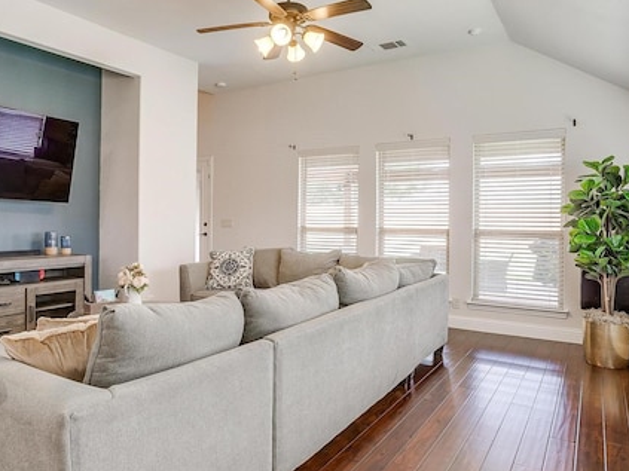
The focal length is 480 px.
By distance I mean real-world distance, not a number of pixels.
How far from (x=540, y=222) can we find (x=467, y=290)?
3.50ft

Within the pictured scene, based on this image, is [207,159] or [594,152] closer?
[594,152]

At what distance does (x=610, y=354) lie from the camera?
4035 mm

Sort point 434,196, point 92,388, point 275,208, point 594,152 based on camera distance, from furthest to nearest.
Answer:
point 275,208, point 434,196, point 594,152, point 92,388

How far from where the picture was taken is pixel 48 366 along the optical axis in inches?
62.2

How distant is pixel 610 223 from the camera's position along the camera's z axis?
410 centimetres

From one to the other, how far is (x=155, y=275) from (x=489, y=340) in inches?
143

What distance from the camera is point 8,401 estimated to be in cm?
138

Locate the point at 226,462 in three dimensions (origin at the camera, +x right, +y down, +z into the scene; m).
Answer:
(-0.32, 0.82, 1.76)

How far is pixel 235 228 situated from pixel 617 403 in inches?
201

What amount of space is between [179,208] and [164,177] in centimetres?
41

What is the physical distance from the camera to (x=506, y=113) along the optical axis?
17.0 feet

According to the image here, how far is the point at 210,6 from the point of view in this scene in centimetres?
425

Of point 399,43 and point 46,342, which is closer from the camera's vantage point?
point 46,342

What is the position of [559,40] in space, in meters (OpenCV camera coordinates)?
(2.16, -1.73, 4.26)

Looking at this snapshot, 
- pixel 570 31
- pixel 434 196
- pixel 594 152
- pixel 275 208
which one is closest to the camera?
pixel 570 31

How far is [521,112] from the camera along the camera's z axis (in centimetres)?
511

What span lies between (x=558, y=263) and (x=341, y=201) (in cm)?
263

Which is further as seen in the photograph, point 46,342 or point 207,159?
point 207,159

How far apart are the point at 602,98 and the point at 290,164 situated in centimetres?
370

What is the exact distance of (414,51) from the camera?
5456 mm

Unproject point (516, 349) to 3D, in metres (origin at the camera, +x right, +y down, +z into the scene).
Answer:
(1.89, 1.07, 4.59)

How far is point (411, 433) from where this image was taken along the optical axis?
110 inches
